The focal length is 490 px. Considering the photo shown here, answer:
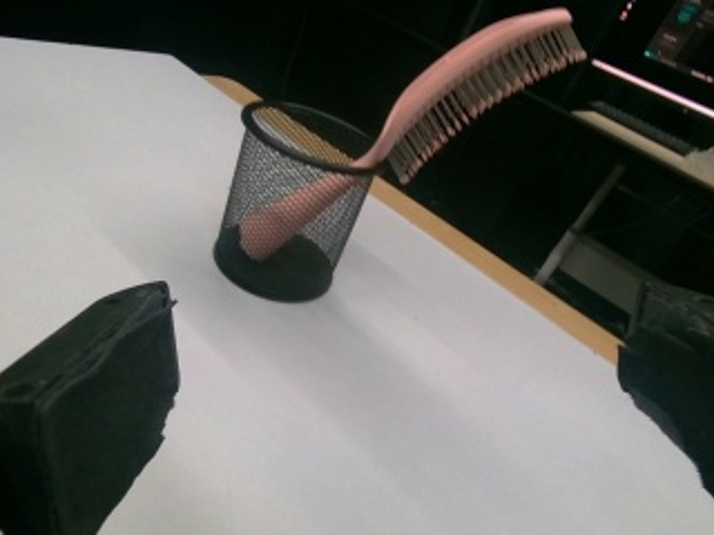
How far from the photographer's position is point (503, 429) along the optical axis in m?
0.285

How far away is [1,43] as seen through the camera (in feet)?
1.517

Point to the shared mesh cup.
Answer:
(291, 201)

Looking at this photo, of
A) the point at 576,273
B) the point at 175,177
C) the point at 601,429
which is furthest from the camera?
the point at 576,273

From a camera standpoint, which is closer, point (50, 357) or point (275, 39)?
point (50, 357)

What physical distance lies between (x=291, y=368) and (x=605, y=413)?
22.7 centimetres

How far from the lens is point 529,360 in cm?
35.7

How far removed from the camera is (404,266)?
15.78 inches

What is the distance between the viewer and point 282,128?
0.314 m

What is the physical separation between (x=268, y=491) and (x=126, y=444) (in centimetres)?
14.7

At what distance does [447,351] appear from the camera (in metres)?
0.327

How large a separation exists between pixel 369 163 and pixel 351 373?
0.120 metres

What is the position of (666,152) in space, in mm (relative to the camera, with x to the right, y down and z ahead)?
(772, -287, 1202)

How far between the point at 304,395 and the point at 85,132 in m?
0.293

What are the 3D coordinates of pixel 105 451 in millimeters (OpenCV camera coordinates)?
(-35, 26, 67)

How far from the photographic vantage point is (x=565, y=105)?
148.3 cm

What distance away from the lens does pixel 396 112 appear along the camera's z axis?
10.10 inches

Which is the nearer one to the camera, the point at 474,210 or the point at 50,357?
the point at 50,357
